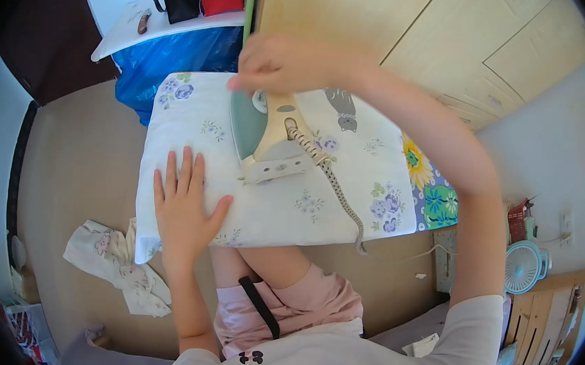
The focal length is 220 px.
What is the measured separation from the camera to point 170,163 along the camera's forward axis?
285 millimetres

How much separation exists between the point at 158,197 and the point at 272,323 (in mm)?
344

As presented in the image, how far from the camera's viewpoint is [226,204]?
0.978 ft

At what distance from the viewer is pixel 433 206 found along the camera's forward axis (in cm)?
38.5

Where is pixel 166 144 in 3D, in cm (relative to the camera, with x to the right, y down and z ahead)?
(-20.2, -6.0, 29.7)

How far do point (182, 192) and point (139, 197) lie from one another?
8.5cm

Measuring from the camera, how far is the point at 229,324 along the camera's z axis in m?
0.406

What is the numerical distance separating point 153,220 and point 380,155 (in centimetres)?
41.5

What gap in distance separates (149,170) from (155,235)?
103mm

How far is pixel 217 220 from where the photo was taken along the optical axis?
0.285 metres

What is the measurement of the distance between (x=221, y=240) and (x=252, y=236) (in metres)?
0.047

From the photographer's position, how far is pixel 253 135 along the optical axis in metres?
0.288

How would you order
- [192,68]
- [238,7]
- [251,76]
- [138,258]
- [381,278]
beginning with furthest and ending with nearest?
[381,278], [192,68], [238,7], [138,258], [251,76]

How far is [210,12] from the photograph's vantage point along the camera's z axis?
16.68 inches

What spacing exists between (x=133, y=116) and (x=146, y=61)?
0.667 metres

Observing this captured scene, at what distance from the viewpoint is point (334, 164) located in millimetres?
363

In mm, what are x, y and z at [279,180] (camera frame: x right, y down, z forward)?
(-21, -3, 332)

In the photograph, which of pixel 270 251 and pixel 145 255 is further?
pixel 270 251

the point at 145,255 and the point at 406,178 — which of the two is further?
the point at 406,178

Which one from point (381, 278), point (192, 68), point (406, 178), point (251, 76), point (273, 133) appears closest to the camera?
point (251, 76)

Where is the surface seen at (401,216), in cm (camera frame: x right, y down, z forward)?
(20.6, 6.6, 36.6)

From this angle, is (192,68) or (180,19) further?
(192,68)

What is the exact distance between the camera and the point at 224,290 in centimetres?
42.4
